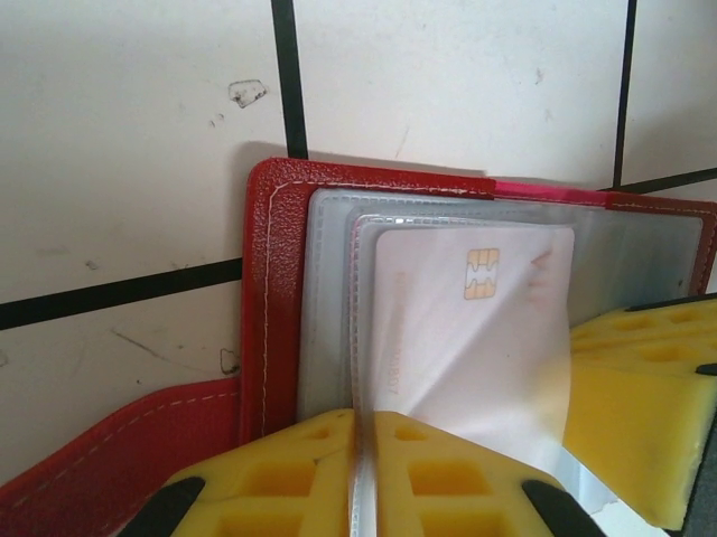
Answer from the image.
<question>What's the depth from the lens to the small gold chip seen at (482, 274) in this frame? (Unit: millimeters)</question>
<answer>About 99mm.</answer>
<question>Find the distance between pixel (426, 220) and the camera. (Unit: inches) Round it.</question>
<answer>About 4in.</answer>
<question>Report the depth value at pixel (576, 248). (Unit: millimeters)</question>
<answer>About 120mm.</answer>
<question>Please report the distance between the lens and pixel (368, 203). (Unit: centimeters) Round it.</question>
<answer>About 9cm.</answer>
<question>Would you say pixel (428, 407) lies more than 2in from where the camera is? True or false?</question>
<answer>True.</answer>
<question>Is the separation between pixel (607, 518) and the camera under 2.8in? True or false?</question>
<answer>False.</answer>
